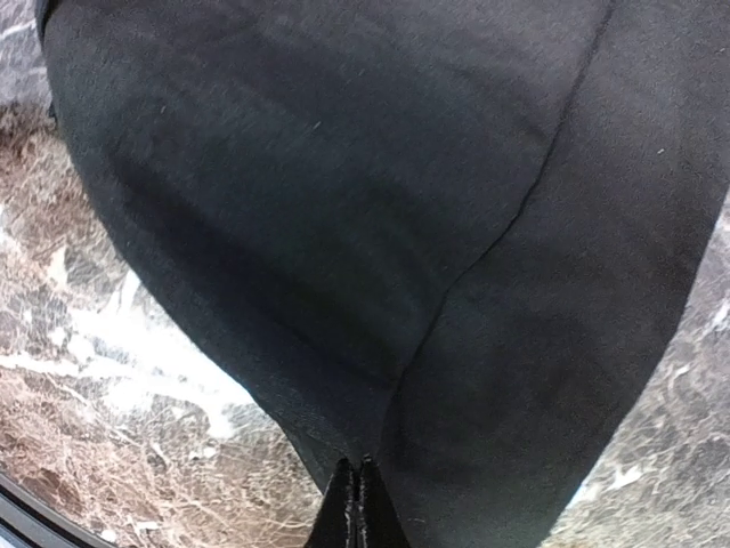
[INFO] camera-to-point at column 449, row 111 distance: 12.3 cm
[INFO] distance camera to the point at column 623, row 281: 12.6 cm
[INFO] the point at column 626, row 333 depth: 12.7 cm
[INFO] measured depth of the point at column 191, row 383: 12.9 cm
